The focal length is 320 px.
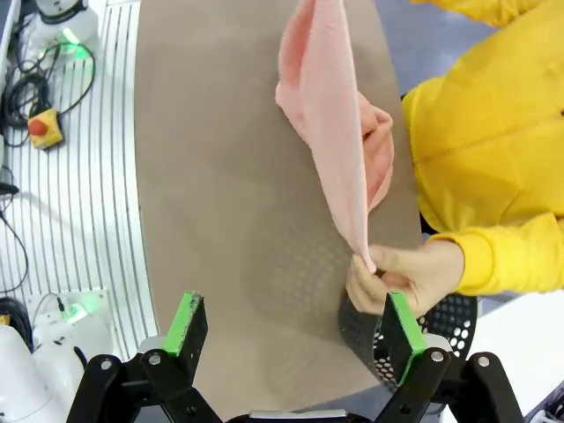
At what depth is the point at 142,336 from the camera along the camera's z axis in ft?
2.219

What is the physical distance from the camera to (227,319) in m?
0.590

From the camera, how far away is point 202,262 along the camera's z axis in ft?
1.912

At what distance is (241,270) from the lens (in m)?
0.601

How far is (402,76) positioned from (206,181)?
1.657m

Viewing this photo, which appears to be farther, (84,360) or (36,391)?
(84,360)

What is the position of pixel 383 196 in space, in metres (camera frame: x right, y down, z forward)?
(0.212, -0.043, 0.648)

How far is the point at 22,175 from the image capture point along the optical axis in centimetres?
61.1

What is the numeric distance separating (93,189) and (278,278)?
1.564ft

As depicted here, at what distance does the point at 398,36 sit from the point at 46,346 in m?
2.279

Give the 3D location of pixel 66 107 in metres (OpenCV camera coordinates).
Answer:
(-0.550, -0.281, 0.645)

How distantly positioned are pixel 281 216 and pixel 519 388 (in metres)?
1.117

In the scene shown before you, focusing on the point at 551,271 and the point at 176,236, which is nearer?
the point at 551,271

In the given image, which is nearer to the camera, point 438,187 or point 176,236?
point 176,236

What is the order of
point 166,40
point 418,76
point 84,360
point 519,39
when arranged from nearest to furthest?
1. point 519,39
2. point 84,360
3. point 166,40
4. point 418,76

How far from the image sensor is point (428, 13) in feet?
6.076

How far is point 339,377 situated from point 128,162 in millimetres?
690

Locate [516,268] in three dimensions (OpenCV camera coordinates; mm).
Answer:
(338, 73, 371)

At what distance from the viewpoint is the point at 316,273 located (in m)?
0.638

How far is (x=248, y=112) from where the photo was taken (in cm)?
61.6

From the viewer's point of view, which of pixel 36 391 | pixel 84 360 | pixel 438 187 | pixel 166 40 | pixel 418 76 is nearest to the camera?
pixel 36 391

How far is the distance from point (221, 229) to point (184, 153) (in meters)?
0.162

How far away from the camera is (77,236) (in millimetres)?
645
